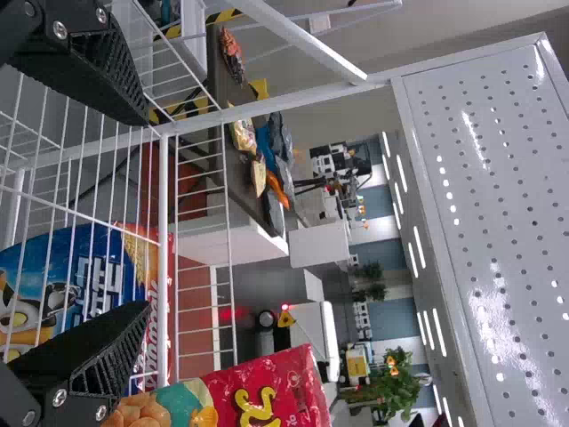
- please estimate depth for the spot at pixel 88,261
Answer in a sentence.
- From the lens, the spot at pixel 88,261 is about 413 mm away.
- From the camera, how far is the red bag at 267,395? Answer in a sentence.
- The red bag at 267,395 has a depth from the camera of 352 mm.
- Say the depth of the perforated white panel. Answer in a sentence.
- The depth of the perforated white panel is 385 mm.
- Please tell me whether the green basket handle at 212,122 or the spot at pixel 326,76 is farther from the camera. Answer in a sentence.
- This photo doesn't show any green basket handle.
